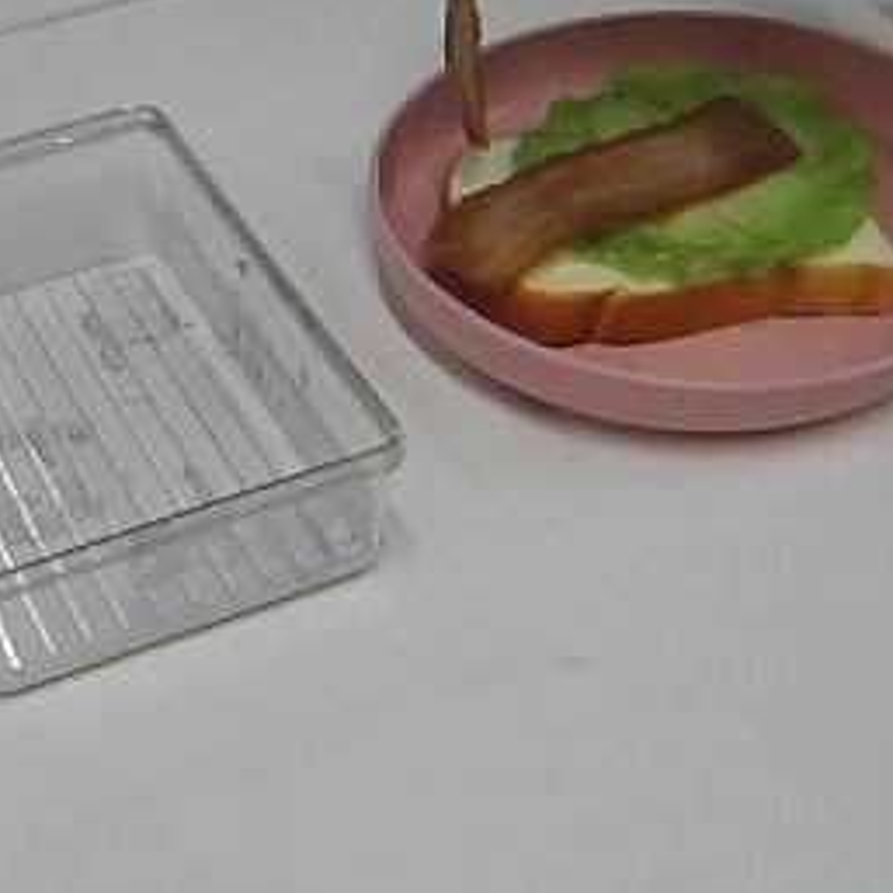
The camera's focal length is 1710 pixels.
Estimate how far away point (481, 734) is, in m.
0.457
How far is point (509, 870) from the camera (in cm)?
42.8
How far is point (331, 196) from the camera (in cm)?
61.9
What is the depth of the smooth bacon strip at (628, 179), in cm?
57.6
